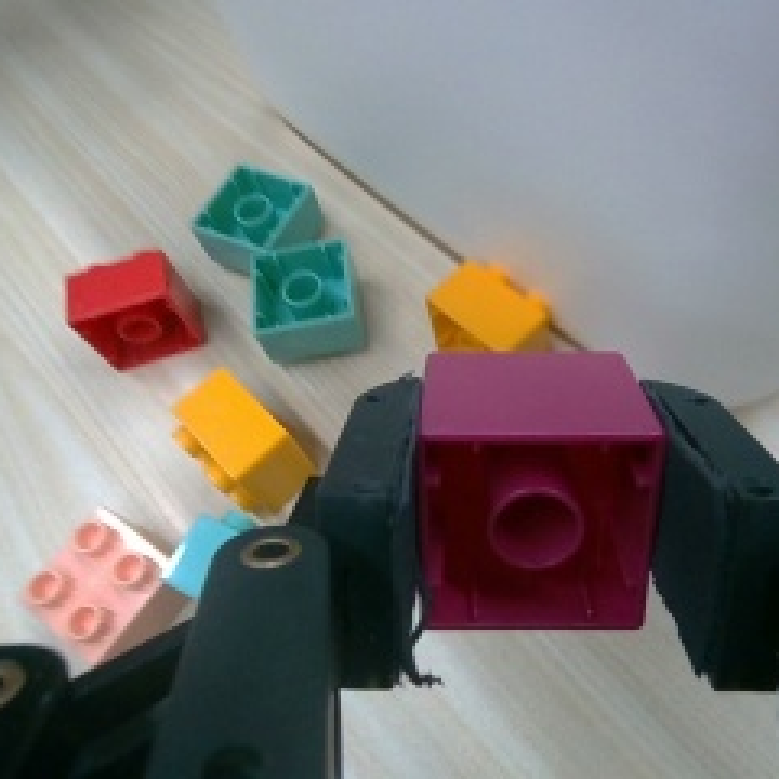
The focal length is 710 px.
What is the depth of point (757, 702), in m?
0.178
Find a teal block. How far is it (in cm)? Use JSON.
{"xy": [258, 219], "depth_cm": 24.0}
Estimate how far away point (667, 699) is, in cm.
18.1
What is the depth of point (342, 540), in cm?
7.3
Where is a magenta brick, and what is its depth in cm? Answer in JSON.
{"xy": [540, 430], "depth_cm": 8.7}
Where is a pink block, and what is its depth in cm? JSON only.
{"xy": [98, 595], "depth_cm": 18.6}
